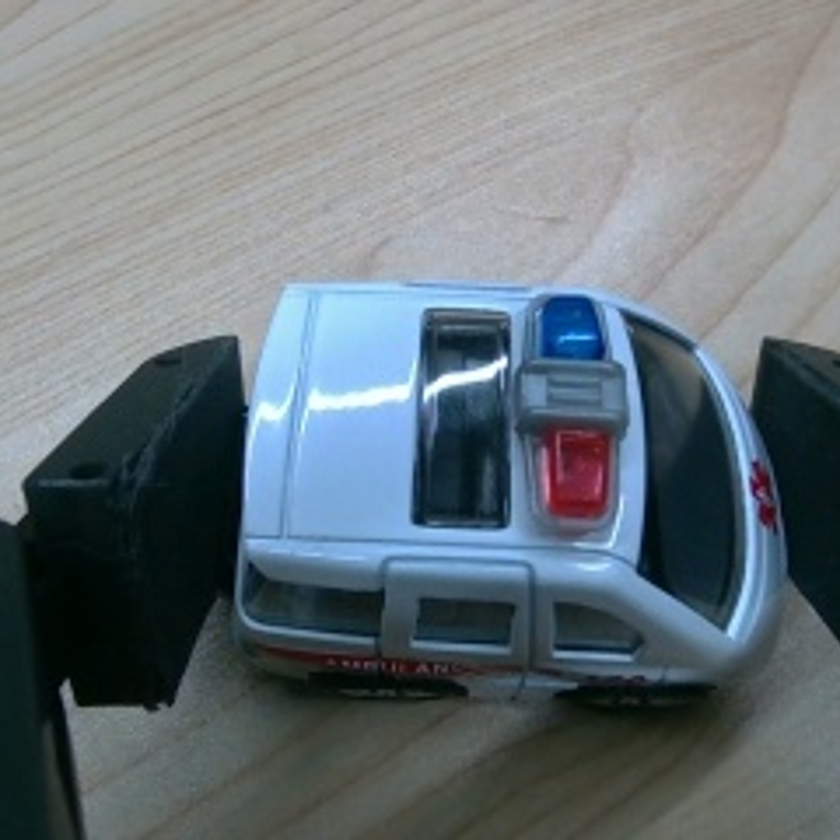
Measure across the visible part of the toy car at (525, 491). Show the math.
True size ≈ 5.8 cm
Endpoints: (245, 484), (774, 499)
Apparent size = √((774 − 245)² + (499 − 484)²) = 529 px
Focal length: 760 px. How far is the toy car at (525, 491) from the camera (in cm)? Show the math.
Distance = focal length × true size / apparent size = 760 × 5.8 / 529 = 8.3 cm
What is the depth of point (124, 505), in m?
0.066
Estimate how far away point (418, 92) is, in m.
0.137
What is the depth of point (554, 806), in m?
0.089
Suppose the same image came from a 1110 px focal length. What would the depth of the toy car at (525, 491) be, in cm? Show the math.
Distance = focal length × true size / apparent size = 1110 × 5.8 / 529 = 12.2 cm
